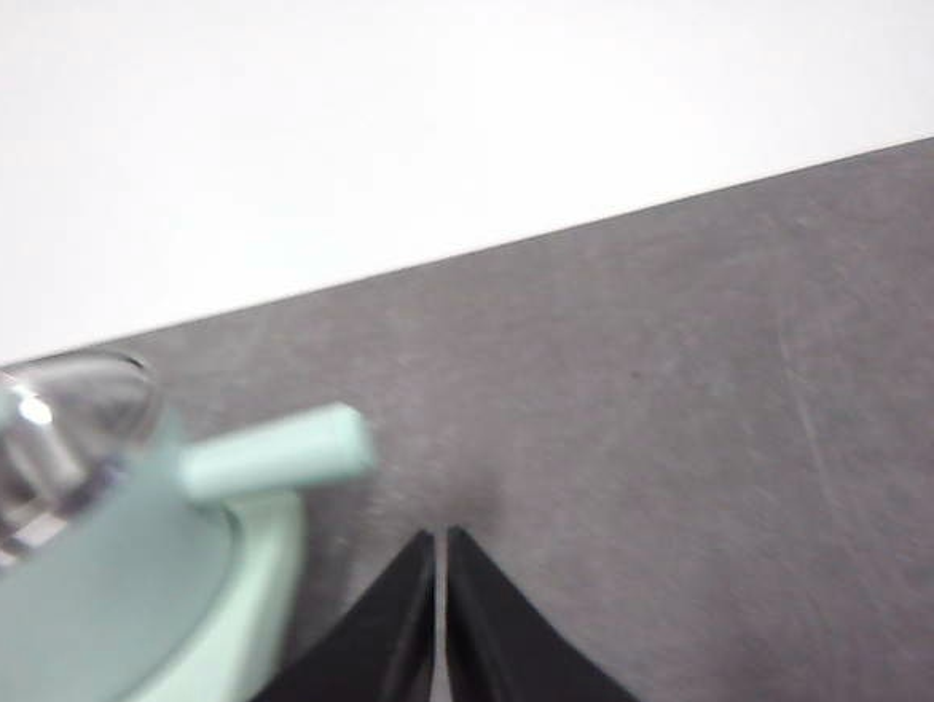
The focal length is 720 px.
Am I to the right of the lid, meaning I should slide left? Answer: Yep
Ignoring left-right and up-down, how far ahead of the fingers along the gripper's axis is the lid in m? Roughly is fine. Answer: 0.18
